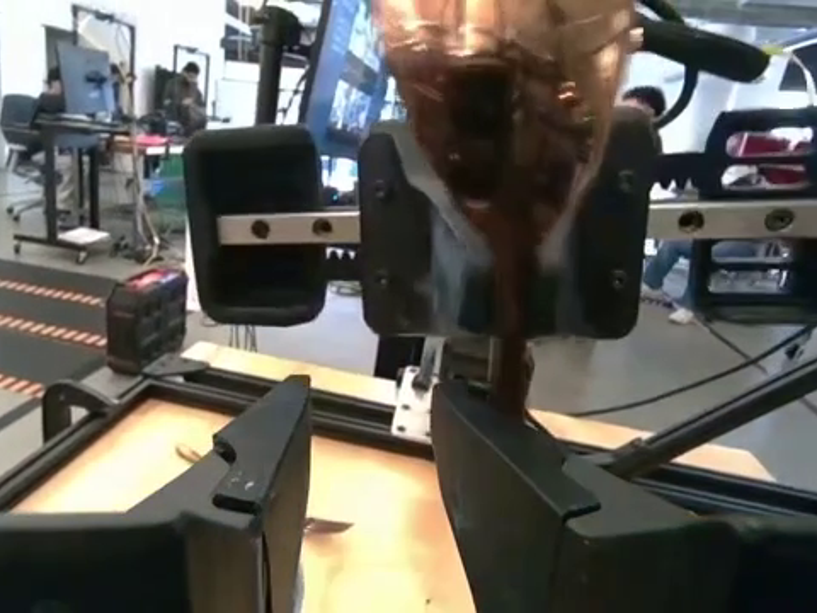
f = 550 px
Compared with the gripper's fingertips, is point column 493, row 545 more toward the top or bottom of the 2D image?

Point column 493, row 545 is nearer the bottom of the 2D image than the gripper's fingertips.

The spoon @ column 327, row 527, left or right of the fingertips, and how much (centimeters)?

Close to 1.7 centimeters left.

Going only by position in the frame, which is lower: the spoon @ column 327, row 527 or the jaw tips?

In the frame, the spoon @ column 327, row 527 appears lower than the jaw tips.

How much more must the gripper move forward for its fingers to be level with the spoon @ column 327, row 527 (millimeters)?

Around 277 millimeters forward.

